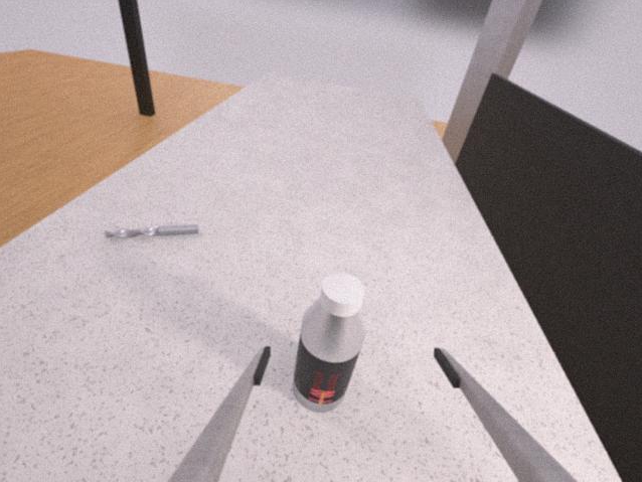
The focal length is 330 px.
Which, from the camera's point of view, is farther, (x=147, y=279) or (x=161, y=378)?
(x=147, y=279)

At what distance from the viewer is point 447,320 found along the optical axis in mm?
391

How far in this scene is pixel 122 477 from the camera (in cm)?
23.0

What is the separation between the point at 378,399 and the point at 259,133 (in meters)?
0.680

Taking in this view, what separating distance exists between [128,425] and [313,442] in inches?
5.76

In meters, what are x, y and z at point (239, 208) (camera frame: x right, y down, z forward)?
(-0.129, -0.052, 0.523)

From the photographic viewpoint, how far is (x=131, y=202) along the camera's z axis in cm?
49.5

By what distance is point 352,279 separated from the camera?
23.6 centimetres

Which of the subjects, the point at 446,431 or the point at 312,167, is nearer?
the point at 446,431

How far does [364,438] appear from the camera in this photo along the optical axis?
27.2cm

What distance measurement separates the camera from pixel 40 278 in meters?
0.359

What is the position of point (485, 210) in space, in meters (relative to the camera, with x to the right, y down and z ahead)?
(0.577, -0.106, 1.143)

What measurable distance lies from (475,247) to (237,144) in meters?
0.530

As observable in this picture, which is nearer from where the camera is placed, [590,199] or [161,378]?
[161,378]

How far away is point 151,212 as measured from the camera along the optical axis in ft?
1.582

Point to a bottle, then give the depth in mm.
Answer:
(329,343), 230 mm

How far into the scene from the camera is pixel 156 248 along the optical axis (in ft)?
1.387

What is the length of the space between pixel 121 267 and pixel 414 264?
0.380 metres
